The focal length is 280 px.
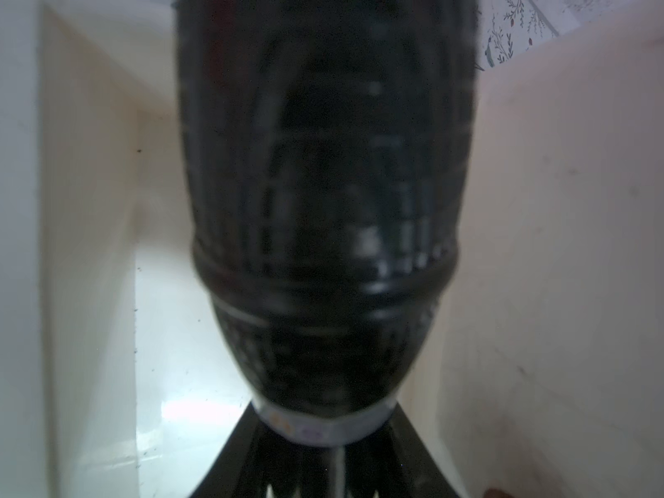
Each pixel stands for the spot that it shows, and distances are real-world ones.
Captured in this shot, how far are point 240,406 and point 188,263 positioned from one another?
0.386 ft

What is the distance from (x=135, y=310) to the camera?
183 mm

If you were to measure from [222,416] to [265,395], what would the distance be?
0.198m

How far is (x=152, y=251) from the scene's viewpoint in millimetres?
182

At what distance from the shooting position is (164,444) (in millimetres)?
205

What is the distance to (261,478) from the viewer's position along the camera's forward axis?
73 millimetres

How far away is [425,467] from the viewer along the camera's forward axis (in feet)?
0.203

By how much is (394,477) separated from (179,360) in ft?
0.608

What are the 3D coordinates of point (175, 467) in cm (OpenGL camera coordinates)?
(-11.8, -15.4, -21.1)

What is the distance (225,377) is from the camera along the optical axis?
0.218 meters

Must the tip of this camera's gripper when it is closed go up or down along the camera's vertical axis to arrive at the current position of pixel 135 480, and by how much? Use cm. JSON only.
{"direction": "down", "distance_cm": 10.5}

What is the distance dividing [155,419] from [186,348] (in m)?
0.051

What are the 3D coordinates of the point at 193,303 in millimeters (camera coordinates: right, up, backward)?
(-100, -36, -200)

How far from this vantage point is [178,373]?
20.2 cm

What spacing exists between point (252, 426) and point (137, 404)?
0.172m

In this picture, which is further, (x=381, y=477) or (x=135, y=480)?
(x=135, y=480)

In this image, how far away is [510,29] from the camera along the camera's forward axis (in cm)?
30.3

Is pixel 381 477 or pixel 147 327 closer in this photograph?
pixel 381 477

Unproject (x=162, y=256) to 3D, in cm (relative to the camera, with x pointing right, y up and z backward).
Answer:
(-11.3, -0.5, -18.7)

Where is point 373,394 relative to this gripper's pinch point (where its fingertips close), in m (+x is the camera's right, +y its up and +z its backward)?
(0.010, 0.019, 0.032)

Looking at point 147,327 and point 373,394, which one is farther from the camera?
point 147,327

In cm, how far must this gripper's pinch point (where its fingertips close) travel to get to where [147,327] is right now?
15.5

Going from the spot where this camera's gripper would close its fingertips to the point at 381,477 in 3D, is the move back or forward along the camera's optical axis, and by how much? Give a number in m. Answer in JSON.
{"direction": "back", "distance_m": 0.022}

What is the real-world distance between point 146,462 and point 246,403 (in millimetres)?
74

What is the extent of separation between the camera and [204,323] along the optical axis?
0.205 m
